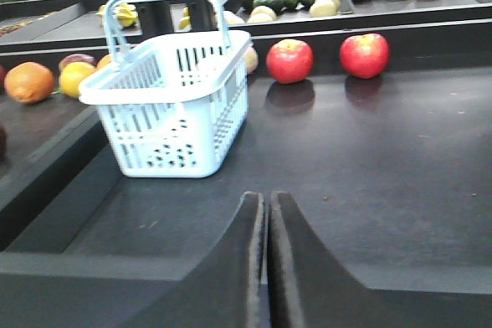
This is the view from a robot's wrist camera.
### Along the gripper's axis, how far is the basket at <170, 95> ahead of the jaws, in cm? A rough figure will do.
about 39 centimetres

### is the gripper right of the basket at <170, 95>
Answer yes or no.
yes

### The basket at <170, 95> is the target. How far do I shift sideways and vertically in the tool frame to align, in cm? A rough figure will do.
left 11 centimetres, down 8 centimetres

